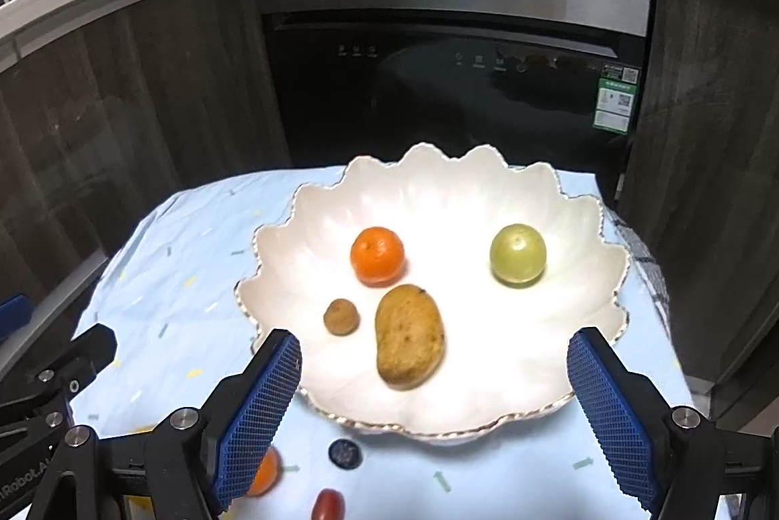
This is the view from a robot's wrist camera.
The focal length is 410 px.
[request] If you pull the green round fruit at (517,255) toward the centre of the photo, on which side of it are you, right or left?
[reply] left
[request] If a robot told to pick up whichever of the blueberry or the green round fruit at (517,255) is on the right grabbed the wrong one, which did it grab?
[reply] the blueberry
